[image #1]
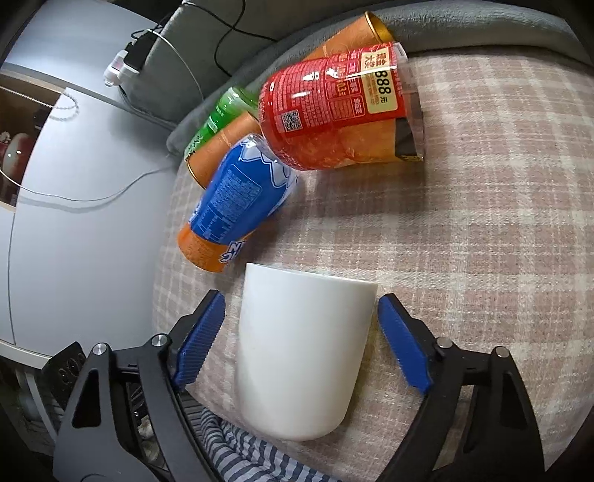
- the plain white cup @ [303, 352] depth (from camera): 3.7 inches
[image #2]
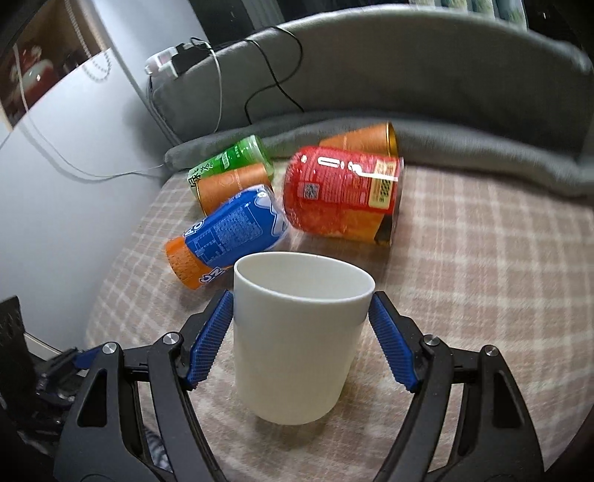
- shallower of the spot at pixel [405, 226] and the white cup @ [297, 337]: the white cup @ [297, 337]
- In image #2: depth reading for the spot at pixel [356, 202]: 6.4 inches
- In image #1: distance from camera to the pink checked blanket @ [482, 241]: 4.0 inches
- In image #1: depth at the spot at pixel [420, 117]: 5.3 inches
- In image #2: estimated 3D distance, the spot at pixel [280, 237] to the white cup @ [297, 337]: 5.5 inches
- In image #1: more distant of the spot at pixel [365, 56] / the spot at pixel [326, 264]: the spot at pixel [326, 264]
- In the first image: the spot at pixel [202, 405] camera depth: 9.0 inches
